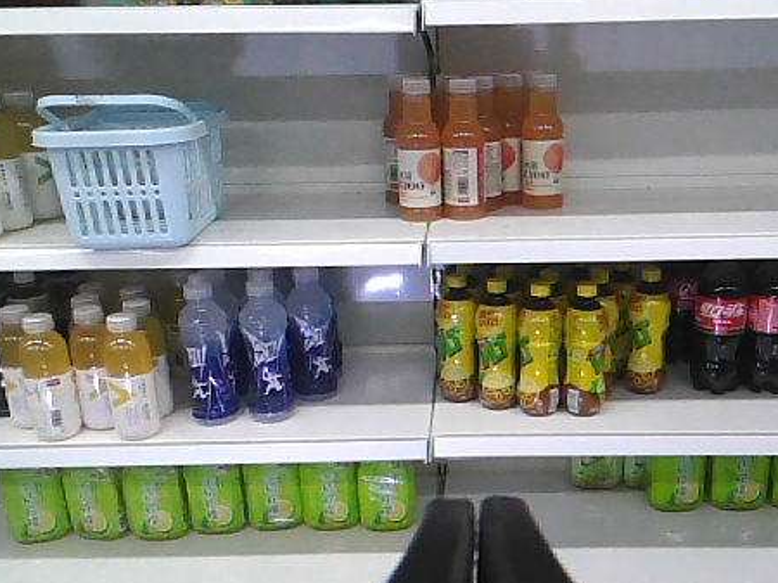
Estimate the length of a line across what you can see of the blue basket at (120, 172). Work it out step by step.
True span ≈ 24.6 cm
Endpoints: (51, 172), (222, 172)
Span in pixels = 222 - 51 = 171 px
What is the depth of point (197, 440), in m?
1.27
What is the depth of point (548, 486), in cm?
142.1
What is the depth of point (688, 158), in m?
1.31
